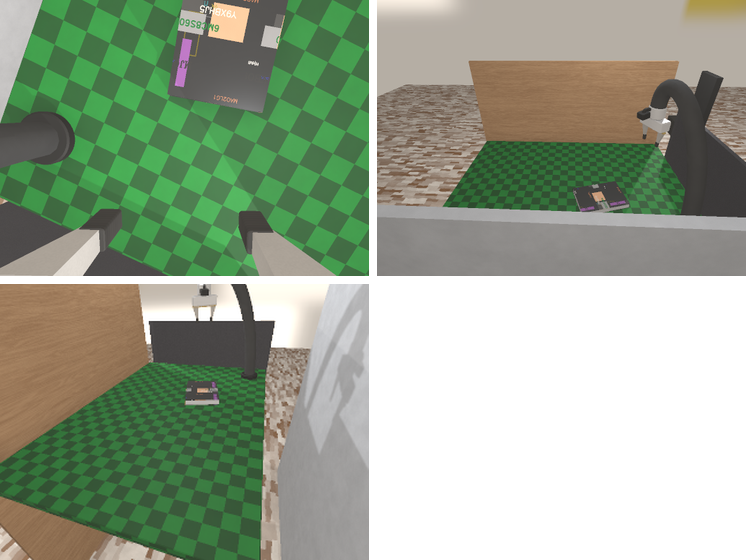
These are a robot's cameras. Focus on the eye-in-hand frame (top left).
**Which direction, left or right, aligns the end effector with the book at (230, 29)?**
right

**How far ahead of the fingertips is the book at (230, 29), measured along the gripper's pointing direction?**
about 10.7 in

